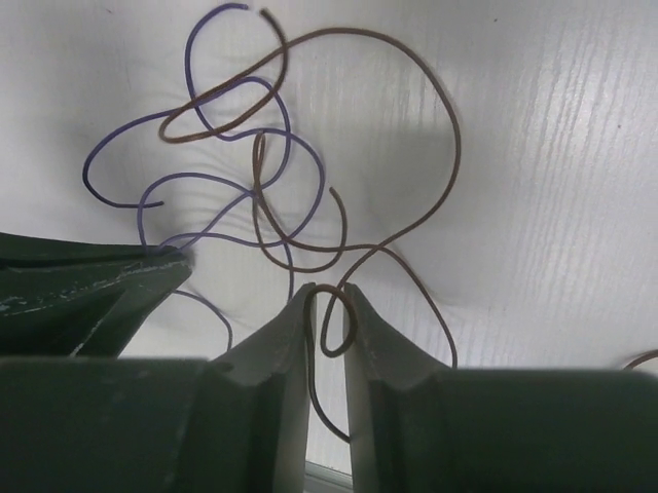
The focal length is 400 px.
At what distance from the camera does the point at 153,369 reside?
0.114ft

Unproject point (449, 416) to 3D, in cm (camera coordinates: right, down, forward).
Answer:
(0.9, 1.4, 3.2)

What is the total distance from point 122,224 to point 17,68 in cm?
9.1

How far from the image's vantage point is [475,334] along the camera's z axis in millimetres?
175

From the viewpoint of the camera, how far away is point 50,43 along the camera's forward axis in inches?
7.58

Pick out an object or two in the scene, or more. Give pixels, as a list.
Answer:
- brown cable (458, 154)
- purple cable (108, 138)

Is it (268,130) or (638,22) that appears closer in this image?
(638,22)

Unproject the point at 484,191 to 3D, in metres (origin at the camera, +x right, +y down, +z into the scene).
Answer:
(0.056, -0.021, 0.152)

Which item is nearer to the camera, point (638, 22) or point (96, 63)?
point (638, 22)

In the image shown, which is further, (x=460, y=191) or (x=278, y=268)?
(x=278, y=268)

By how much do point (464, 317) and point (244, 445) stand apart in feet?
0.46

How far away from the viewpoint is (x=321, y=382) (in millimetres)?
213

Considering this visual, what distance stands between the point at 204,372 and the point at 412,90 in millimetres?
142

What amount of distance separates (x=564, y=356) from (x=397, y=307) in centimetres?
7.0

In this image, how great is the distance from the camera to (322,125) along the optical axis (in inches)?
6.56

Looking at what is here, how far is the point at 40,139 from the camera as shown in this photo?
8.36 inches

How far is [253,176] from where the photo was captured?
7.23 inches

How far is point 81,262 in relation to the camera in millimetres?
148
